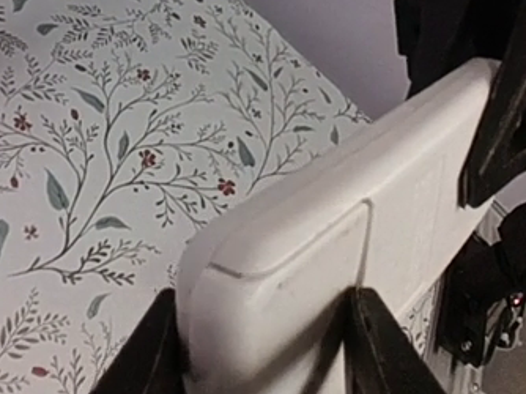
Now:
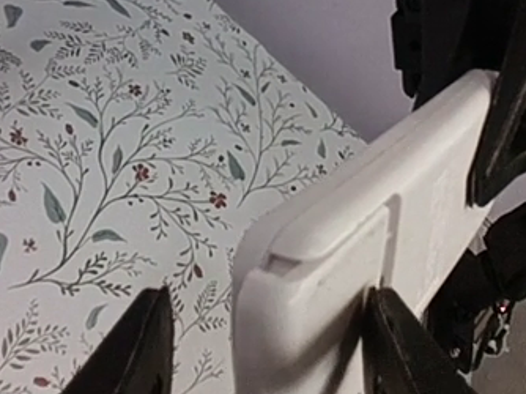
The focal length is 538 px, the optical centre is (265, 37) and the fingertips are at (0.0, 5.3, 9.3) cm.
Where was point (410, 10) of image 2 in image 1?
out of view
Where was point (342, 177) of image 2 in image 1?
[308, 177]
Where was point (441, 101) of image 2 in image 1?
[432, 94]
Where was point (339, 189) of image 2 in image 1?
[304, 190]
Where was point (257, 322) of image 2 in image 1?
[211, 324]
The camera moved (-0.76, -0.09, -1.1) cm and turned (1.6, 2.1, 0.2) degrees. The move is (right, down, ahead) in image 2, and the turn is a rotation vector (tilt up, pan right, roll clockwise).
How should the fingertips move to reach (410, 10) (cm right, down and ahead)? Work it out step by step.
Same point in image 1: out of view, so can't triangulate
Depth by eye ≈ 21.2 cm
Right of the camera = (x - centre x) · depth / focal length = (410 - 265) · 21.2 / 538 = 5.7 cm
Down from the camera = (y - centre y) · depth / focal length = (10 - 37) · 21.2 / 538 = -1.1 cm
Offset = (right, down, depth) - fingertips = (5.7, -1.1, 21.2) - (0.0, 5.3, 9.3) = (5.7, -6.4, 11.9) cm
Between the fingers? no
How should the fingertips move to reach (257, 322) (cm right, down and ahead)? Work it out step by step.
Same point in image 1: (211, 324)
Lens distortion: noticeable, but triangulation still works here
With the camera's turn undone = (211, 324) rotated by (-1.6, -2.1, -0.2) degrees = (191, 345)
Disparity in x = 191 - 257 = -66 px
Pixels from centre = 191 - 265 = -74 px
Depth = (focal length · move right - pixels from centre · move ahead) / disparity = (538 · (-0.76) - (-74) · (-1.1)) / (-66) = (-408.88 - 81.4) / (-66) = -490.28 / (-66) = 7.4 cm
Right of the camera ≈ -0.1 cm
Down from the camera ≈ 4.3 cm
Offset = (right, down, depth) - fingertips = (-0.1, 4.3, 7.4) - (0.0, 5.3, 9.3) = (-0.1, -1.0, -1.9) cm
Between the fingers? maybe
